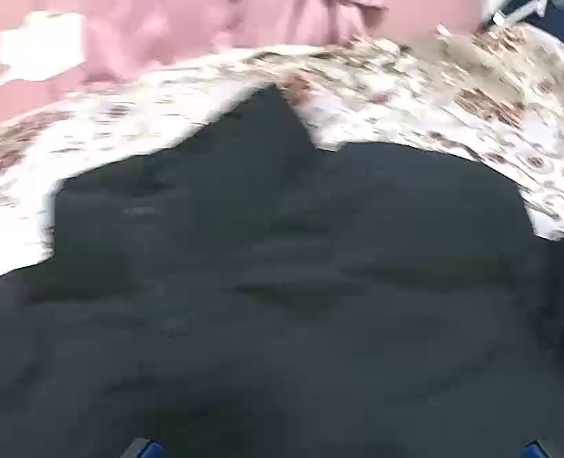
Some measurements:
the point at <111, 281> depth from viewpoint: 281 millimetres
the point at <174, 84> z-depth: 680 millimetres
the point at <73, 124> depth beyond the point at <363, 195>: 294 millimetres
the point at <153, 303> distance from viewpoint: 259 millimetres
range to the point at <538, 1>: 884 millimetres
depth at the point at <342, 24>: 883 millimetres
